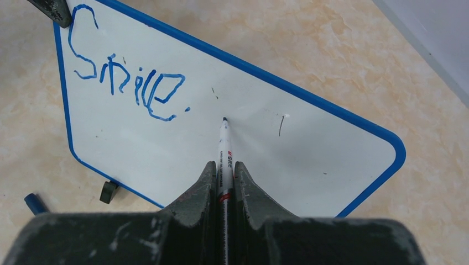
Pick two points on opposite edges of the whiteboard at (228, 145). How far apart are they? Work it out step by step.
Actual size: about 30.5 cm
Edges: (59, 66), (356, 206)
Size in pixels = sqrt((356 - 59)^2 + (206 - 66)^2) = 328 px
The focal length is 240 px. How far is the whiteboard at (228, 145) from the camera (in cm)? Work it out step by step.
Distance from the camera = focal length * actual size / size in pixels = 240 * 30.5 / 328 = 22.3 cm
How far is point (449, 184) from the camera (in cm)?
34.5
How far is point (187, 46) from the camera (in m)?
0.18
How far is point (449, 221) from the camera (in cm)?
33.5
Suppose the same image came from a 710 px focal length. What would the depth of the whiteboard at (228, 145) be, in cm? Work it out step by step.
Distance from the camera = focal length * actual size / size in pixels = 710 * 30.5 / 328 = 66.0 cm
